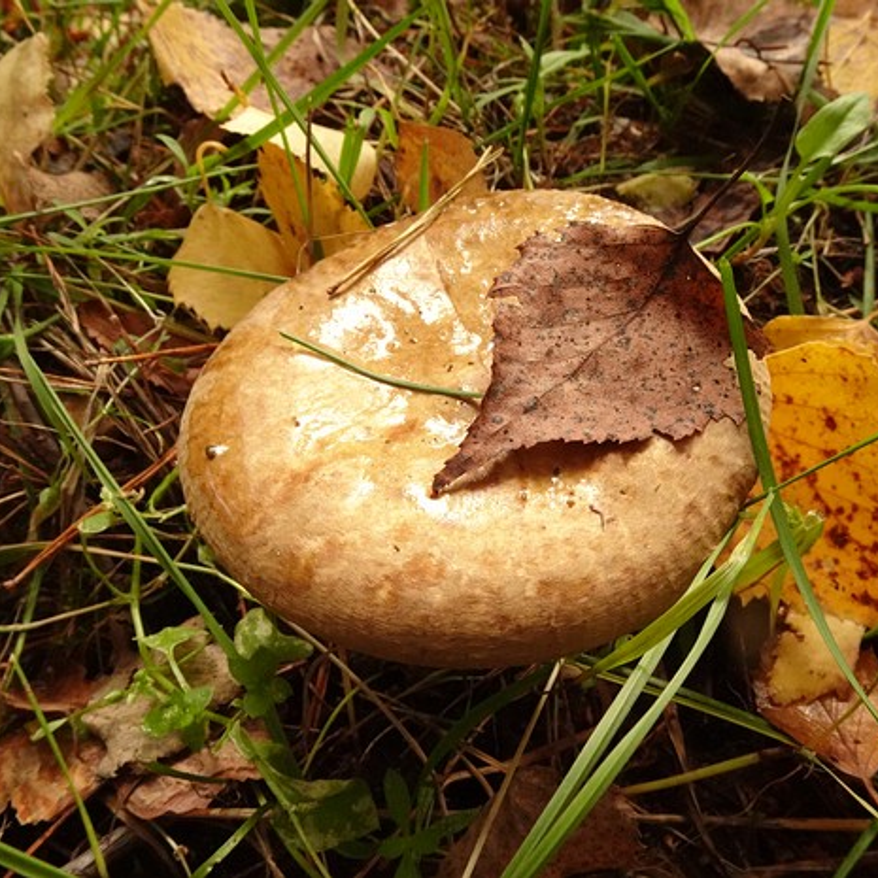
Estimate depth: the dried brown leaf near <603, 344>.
~0.203 meters

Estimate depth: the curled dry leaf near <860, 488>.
~0.228 meters

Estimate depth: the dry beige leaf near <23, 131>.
~0.255 meters

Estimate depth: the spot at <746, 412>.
~0.198 meters

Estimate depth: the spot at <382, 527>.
~0.192 meters

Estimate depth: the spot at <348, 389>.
~0.210 meters

